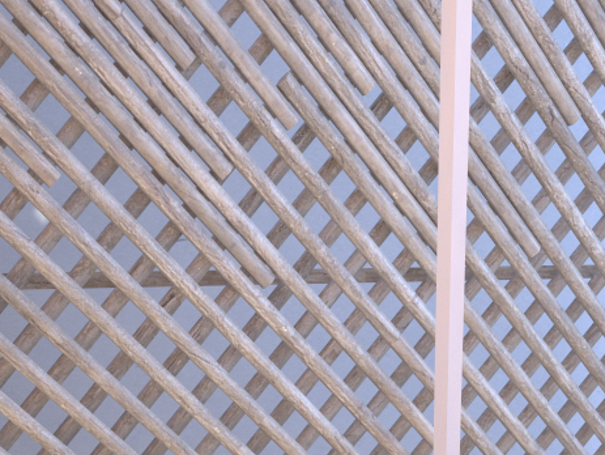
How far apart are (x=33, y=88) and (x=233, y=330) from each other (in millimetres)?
516

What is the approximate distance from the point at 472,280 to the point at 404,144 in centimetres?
31

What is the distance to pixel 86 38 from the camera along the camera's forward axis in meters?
2.15

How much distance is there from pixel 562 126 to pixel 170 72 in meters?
0.84

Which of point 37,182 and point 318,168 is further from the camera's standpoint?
point 318,168

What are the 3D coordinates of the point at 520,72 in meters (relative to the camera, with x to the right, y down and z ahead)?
(0.44, -0.28, 2.49)

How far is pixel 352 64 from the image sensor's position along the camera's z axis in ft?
7.68

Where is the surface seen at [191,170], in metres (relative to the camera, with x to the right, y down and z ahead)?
(-0.20, -0.09, 2.21)

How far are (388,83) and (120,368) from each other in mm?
745

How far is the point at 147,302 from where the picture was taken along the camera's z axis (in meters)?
2.16

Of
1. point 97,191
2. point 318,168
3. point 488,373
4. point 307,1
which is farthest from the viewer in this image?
point 318,168

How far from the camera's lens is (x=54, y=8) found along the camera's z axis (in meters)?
2.13

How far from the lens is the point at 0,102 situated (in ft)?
6.85

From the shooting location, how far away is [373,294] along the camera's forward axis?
7.93 ft

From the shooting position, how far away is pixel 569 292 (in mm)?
3834

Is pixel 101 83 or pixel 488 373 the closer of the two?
pixel 101 83

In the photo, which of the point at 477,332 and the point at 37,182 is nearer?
the point at 37,182

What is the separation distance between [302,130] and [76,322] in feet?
4.19

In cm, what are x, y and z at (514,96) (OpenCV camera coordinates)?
(65, -37, 378)

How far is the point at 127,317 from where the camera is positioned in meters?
3.41

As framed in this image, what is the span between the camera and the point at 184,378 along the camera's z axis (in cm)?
345

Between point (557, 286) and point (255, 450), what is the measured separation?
80 centimetres

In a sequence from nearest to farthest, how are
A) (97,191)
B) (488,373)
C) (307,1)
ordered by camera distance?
(97,191) < (307,1) < (488,373)
